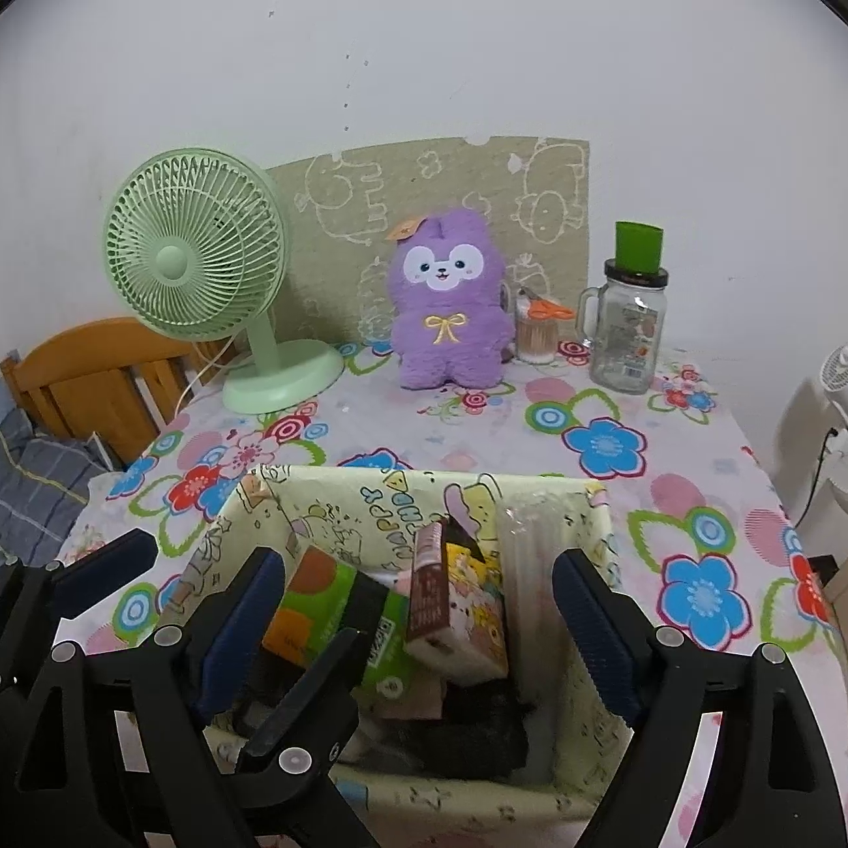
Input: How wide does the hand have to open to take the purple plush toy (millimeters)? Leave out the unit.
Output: 120
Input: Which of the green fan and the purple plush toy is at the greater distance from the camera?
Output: purple plush toy
